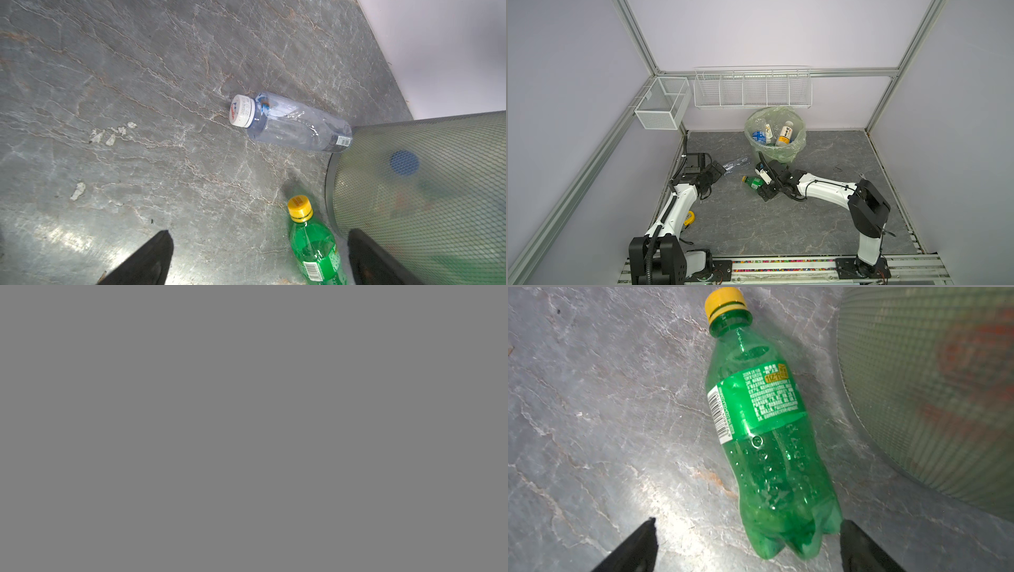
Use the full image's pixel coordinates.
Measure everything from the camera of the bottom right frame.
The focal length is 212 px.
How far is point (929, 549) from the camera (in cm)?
15.4
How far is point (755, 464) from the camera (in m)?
0.116
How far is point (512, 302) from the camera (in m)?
0.212
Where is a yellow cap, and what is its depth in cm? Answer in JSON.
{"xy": [725, 299], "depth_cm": 14.4}
